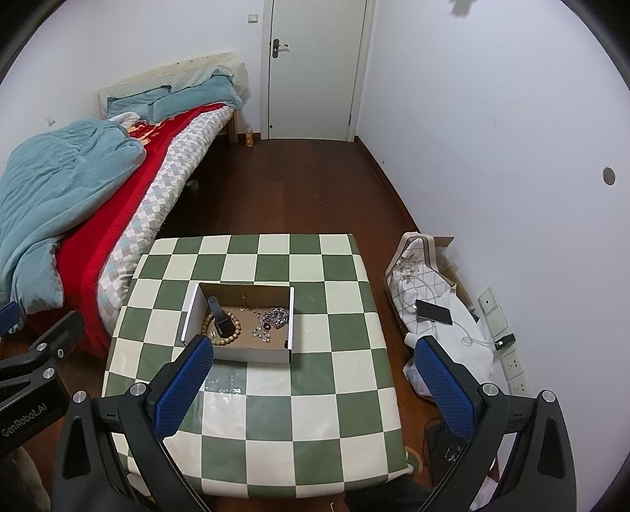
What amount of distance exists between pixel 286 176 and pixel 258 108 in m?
0.91

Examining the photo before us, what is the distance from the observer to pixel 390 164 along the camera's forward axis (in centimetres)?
155.6

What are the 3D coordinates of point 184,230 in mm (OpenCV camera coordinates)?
(-736, -212, 1235)

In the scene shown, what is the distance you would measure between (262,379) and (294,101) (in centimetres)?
227.8

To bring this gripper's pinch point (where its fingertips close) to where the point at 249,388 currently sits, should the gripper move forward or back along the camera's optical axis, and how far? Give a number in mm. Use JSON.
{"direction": "forward", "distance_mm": 237}

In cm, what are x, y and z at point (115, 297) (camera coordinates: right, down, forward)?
(-48.2, 7.2, 44.3)

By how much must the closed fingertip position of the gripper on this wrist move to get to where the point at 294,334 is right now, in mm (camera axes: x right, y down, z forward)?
(-37, 87, 313)

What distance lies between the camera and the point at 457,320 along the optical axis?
0.76 metres

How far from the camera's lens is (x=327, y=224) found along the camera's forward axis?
53.23 inches

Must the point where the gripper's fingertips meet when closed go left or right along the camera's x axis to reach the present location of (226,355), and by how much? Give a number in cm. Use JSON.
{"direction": "left", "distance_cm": 14.6}

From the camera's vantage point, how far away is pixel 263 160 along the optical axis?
1.82m

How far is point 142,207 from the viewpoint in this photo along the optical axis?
2.079ft

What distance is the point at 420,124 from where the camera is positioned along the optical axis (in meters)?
1.09

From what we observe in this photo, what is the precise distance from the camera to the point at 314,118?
2.02m

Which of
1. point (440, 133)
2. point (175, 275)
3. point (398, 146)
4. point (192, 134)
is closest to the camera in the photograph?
point (175, 275)

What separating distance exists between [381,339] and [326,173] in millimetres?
1556

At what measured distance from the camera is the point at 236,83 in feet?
5.12

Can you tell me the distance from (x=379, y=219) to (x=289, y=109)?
56.24 inches

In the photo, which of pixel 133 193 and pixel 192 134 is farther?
pixel 192 134

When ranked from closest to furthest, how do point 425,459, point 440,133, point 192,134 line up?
point 425,459 → point 440,133 → point 192,134

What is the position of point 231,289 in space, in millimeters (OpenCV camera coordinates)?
(-149, 39, 424)

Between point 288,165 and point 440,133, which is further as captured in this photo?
point 288,165

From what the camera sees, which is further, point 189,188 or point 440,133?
point 189,188

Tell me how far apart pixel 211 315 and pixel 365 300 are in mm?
317

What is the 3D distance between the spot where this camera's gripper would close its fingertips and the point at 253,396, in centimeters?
30.8

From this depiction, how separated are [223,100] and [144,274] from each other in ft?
5.46

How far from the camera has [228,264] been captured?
53.6 cm
